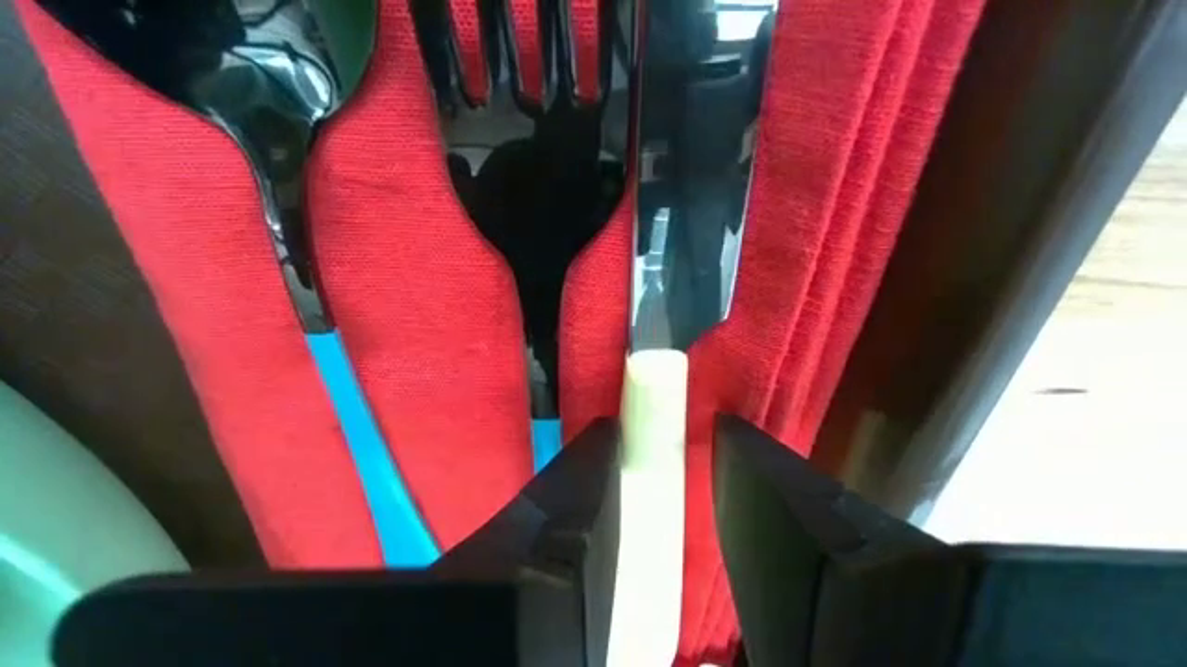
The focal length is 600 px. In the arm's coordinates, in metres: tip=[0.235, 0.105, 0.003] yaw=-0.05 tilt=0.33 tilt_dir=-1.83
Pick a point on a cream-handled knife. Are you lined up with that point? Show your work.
Cream-handled knife: pixel (653, 399)
Going straight down, the gripper lands at: (662, 437)
Gap right in the image ≈ -0.003 m
Gap up in the image ≈ 0.011 m
Image right, in the arm's axes = (cos(yaw), sin(yaw)) = (cos(-0.05), sin(-0.05)) = (0.999, -0.050)
Image up, in the arm's axes = (-sin(yaw), cos(yaw)) = (0.050, 0.999)
Move = gap right × image right + gap up × image up = -0.003 × (0.999, -0.050) + 0.011 × (0.050, 0.999) = (-0.002, 0.011) m
Target = tip + move = (0.235, 0.105) + (-0.002, 0.011) = (0.233, 0.116) m
Length of the move = √((-0.002)² + 0.011²) = 0.011 m
Lined up (within 0.02 m)? 0.011 < 0.02, so yes
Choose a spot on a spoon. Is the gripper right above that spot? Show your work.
Spoon: pixel (260, 93)
Going straight down, the gripper lands at: (662, 437)
Gap right in the image ≈ -0.057 m
Gap up in the image ≈ 0.058 m
Image right, in the arm's axes = (cos(yaw), sin(yaw)) = (cos(-0.05), sin(-0.05)) = (0.999, -0.050)
Image up, in the arm's axes = (-sin(yaw), cos(yaw)) = (0.050, 0.999)
Move = gap right × image right + gap up × image up = -0.057 × (0.999, -0.050) + 0.058 × (0.050, 0.999) = (-0.054, 0.061) m
Target = tip + move = (0.235, 0.105) + (-0.054, 0.061) = (0.181, 0.166) m
Length of the move = √((-0.054)² + 0.061²) = 0.081 m
Lined up (within 0.02 m)? 0.081 ≥ 0.02, so no
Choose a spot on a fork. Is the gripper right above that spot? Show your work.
Fork: pixel (501, 112)
Going straight down, the gripper lands at: (662, 437)
Gap right in the image ≈ -0.025 m
Gap up in the image ≈ 0.057 m
Image right, in the arm's axes = (cos(yaw), sin(yaw)) = (cos(-0.05), sin(-0.05)) = (0.999, -0.050)
Image up, in the arm's axes = (-sin(yaw), cos(yaw)) = (0.050, 0.999)
Move = gap right × image right + gap up × image up = -0.025 × (0.999, -0.050) + 0.057 × (0.050, 0.999) = (-0.022, 0.058) m
Target = tip + move = (0.235, 0.105) + (-0.022, 0.058) = (0.213, 0.163) m
Length of the move = √((-0.022)² + 0.058²) = 0.062 m
Lined up (within 0.02 m)? 0.062 ≥ 0.02, so no
